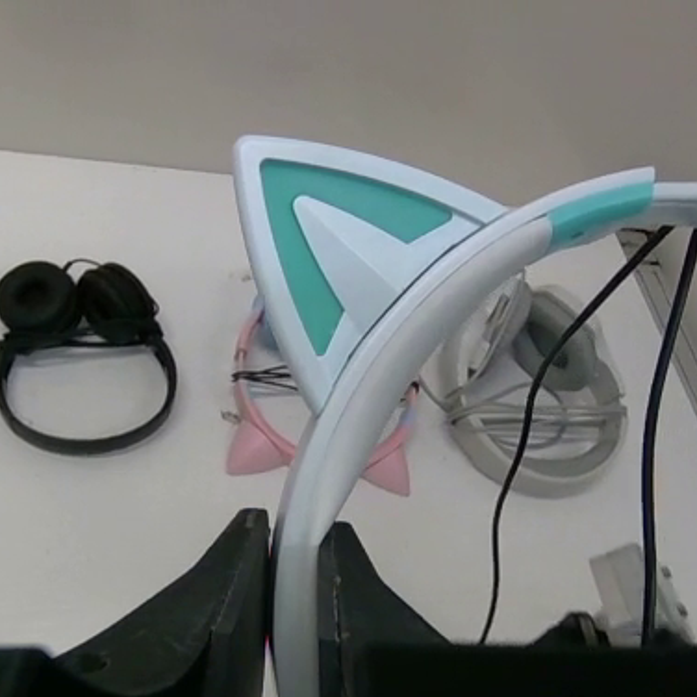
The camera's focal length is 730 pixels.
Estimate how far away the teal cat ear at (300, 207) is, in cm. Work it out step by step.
Physical size ≈ 3.9 cm
Edge pixels: (236, 147), (396, 297)
Size in pixels = √((396 - 236)² + (297 - 147)²) = 219 px
Depth = focal length · physical size / size in pixels = 730 · 3.9 / 219 = 13.0 cm
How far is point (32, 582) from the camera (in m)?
0.54
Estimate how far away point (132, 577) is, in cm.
56.8
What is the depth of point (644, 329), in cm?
89.7
